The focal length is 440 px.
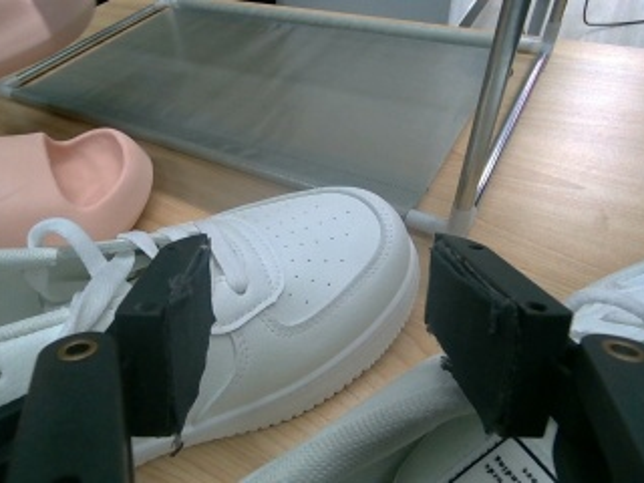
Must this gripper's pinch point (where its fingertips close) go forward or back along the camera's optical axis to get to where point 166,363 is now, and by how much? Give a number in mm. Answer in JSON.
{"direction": "back", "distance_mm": 45}

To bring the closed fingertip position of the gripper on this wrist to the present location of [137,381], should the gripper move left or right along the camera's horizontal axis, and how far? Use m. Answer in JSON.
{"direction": "left", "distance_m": 0.028}

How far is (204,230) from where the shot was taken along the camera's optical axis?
0.179 m

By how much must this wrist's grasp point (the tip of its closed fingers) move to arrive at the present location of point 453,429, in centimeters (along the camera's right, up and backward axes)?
(4.1, -5.1, -2.4)

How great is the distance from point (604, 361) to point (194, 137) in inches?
13.21

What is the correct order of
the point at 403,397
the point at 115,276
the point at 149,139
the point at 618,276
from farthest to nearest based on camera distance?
the point at 149,139 → the point at 618,276 → the point at 115,276 → the point at 403,397

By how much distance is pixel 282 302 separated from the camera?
16.8cm

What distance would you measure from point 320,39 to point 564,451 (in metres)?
0.459

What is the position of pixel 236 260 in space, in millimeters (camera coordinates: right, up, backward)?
(-34, -7, -169)

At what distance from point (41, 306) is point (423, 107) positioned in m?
0.304

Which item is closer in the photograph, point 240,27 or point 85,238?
point 85,238

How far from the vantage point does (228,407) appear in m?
0.167

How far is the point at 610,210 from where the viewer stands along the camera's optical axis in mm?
278

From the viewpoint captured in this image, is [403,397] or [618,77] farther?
[618,77]

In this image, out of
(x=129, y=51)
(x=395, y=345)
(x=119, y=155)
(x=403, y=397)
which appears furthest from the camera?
(x=129, y=51)

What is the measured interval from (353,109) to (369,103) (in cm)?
1.6

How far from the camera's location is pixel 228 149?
1.105ft

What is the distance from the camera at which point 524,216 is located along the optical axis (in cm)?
27.8

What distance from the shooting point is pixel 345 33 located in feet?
1.524

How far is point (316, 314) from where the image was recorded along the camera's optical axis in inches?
6.87

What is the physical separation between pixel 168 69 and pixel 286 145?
199 millimetres

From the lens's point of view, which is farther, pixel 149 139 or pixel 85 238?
pixel 149 139

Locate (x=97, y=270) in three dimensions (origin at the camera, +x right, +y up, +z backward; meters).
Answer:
(-0.079, -0.010, -0.148)

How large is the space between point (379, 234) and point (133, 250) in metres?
0.103

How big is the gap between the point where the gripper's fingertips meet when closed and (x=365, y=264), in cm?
7.8

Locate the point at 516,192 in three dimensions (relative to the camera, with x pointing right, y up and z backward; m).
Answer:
(0.123, 0.032, -0.291)

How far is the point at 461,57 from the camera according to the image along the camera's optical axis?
411 millimetres
